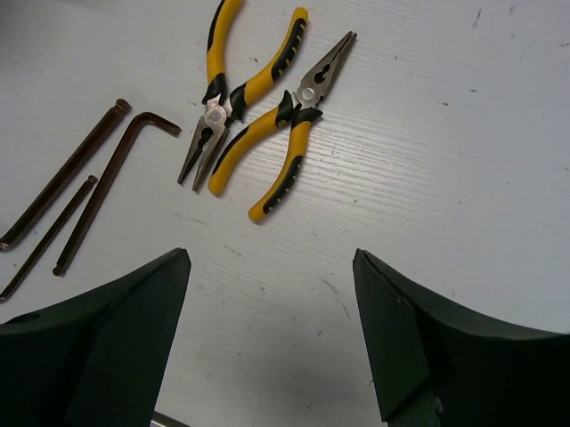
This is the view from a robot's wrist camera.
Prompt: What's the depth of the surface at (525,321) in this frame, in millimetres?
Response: Approximately 245 millimetres.

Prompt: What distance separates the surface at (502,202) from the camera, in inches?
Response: The camera is 9.9 inches from the surface at (502,202).

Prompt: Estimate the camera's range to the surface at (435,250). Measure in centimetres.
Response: About 25.5 centimetres from the camera.

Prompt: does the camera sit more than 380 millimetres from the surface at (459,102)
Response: nope

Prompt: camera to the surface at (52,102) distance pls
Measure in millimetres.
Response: Roughly 304 millimetres.

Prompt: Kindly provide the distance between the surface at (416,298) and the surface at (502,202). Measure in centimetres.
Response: 20.2 centimetres

